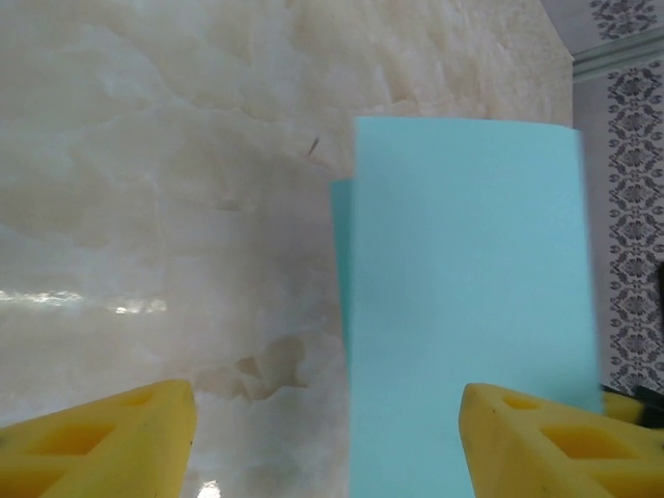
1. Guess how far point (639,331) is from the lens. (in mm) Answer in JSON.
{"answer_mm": 623}
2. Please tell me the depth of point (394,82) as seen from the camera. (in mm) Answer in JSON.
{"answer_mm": 268}
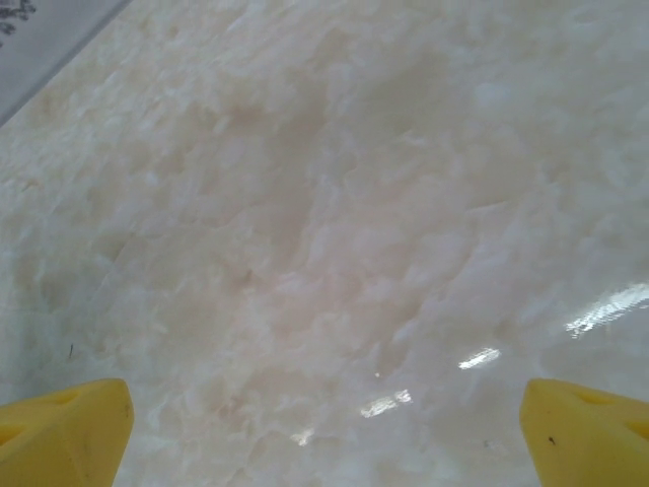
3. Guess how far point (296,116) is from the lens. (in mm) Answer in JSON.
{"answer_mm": 292}
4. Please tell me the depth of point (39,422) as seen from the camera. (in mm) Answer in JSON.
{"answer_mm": 70}
